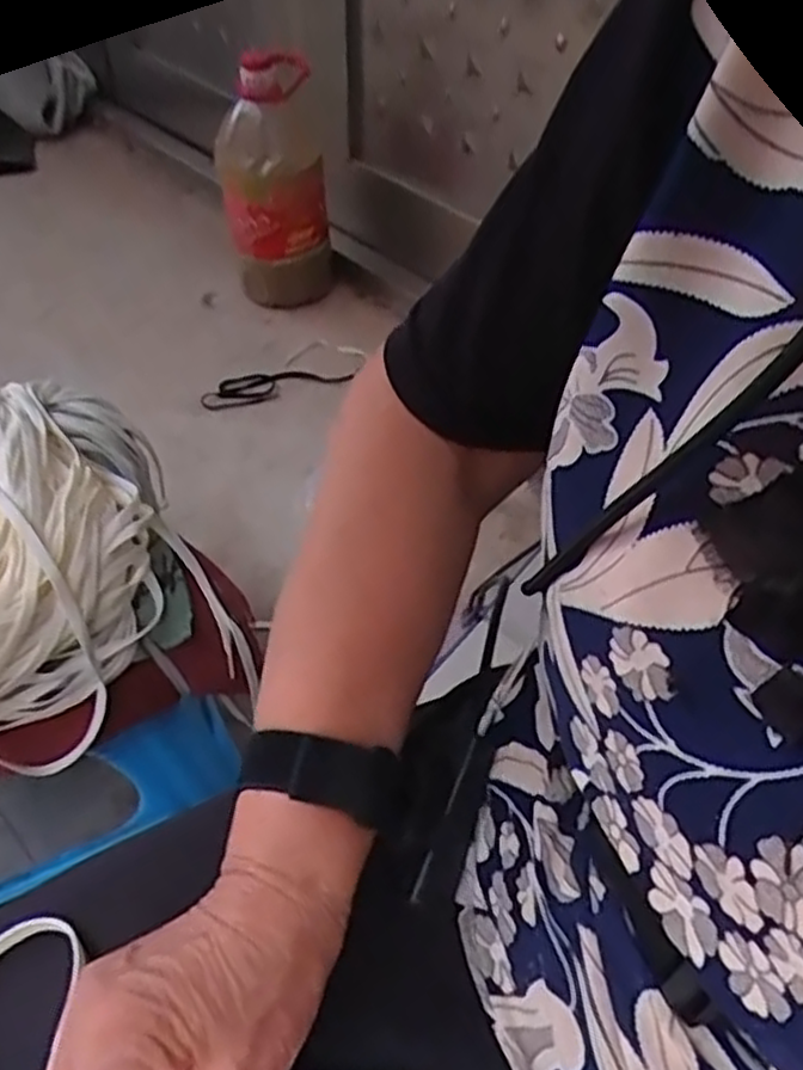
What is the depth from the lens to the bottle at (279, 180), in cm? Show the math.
Opposite edges: (253, 50), (289, 307)
Physical size across the line of sight ~ 42.7 cm
Size in the image = sqrt((289 - 253)**2 + (307 - 50)**2) = 260 px
Focal length ~ 830 px
Depth = focal length * physical size / size in the image = 830 * 42.7 / 260 = 136.3 cm
